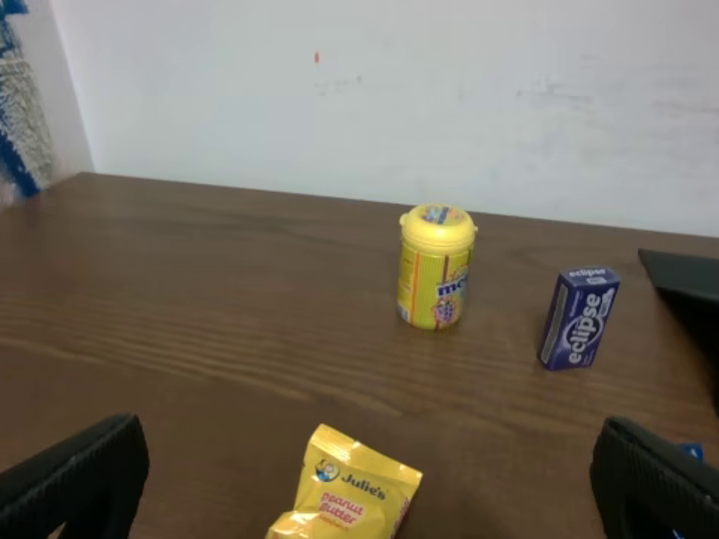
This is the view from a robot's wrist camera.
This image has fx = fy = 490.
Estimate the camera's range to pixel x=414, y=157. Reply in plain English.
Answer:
I'd say 60.9cm.
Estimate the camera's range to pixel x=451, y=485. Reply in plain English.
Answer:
I'd say 27.5cm.
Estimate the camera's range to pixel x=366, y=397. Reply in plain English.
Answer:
I'd say 33.2cm.
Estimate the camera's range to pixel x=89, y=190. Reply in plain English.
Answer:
I'd say 63.8cm.
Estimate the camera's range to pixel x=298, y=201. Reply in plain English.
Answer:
I'd say 62.2cm.
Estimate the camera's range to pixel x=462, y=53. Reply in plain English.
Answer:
I'd say 53.2cm.
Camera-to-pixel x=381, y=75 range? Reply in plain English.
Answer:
Maybe 56.7cm.
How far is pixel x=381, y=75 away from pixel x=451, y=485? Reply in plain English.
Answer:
It comes to 45.7cm.
